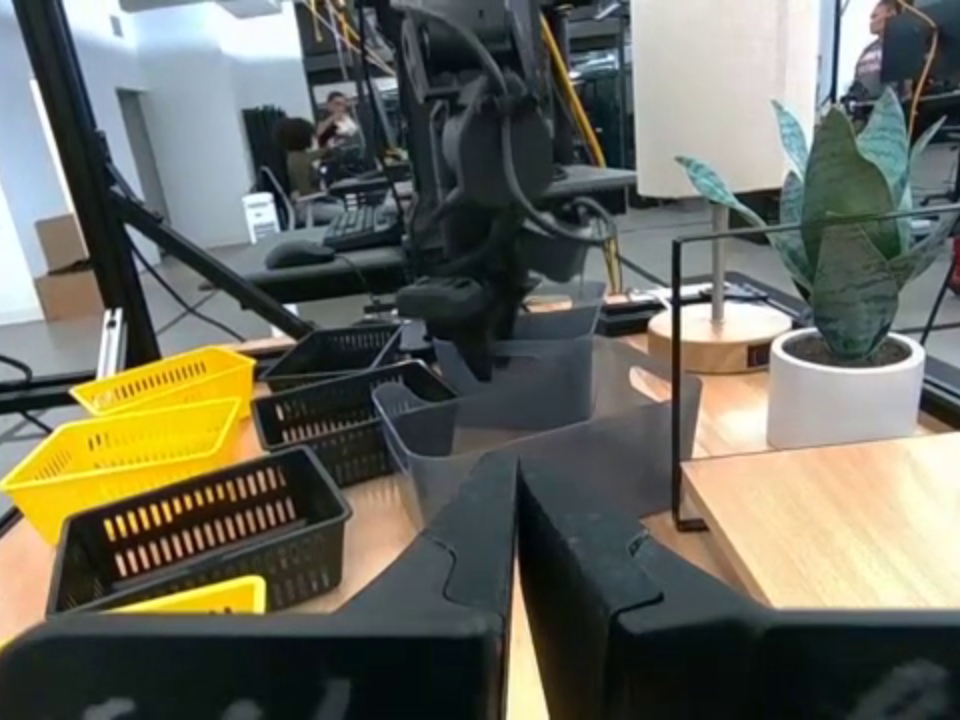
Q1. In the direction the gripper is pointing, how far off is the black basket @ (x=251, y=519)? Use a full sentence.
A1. The remaining forward travel before the fingers are even with the black basket @ (x=251, y=519) is 28.2 centimeters.

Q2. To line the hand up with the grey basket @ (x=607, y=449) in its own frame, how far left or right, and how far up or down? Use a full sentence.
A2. To center the grey basket @ (x=607, y=449) on the tool axis, the gripper moves 7.9 centimeters right and 12.8 centimeters down.

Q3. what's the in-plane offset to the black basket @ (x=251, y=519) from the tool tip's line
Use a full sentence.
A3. Lining the jaws up with the black basket @ (x=251, y=519) requires a translation of 15.2 centimeters left and 20.0 centimeters down.

